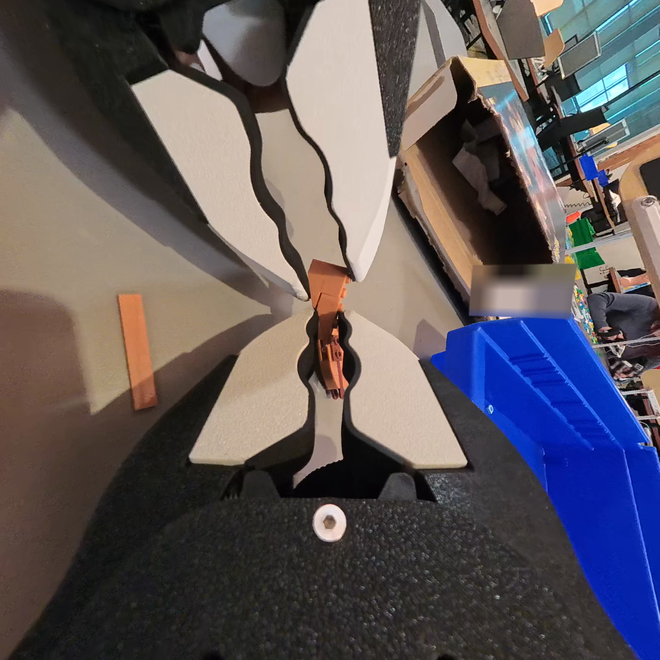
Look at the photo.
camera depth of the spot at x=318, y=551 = 0.046 m
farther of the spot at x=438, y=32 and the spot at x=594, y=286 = the spot at x=594, y=286
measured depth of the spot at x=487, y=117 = 0.405 m
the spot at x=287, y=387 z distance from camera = 0.083 m
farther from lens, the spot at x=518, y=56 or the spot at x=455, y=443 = the spot at x=518, y=56
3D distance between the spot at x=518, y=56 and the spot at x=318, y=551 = 2.840 m
